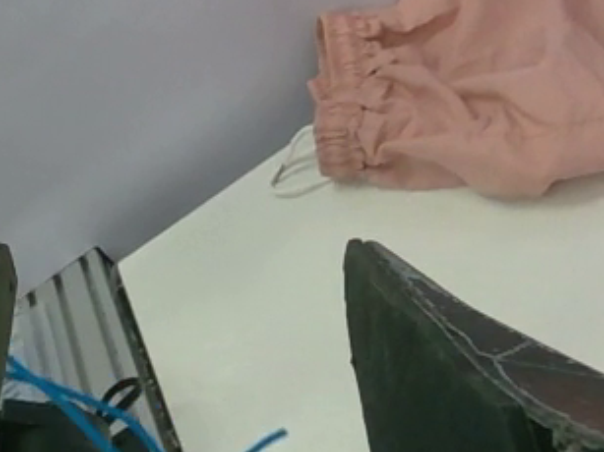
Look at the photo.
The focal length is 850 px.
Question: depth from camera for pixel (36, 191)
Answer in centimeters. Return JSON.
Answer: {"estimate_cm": 71.9}

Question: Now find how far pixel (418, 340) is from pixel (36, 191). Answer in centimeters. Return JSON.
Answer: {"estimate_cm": 66.2}

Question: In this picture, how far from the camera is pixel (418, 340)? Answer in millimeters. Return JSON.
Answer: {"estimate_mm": 106}

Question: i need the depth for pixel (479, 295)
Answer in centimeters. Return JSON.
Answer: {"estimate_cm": 56.2}

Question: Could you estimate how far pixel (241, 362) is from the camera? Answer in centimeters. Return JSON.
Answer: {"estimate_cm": 61.2}

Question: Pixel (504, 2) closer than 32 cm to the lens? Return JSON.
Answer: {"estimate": false}

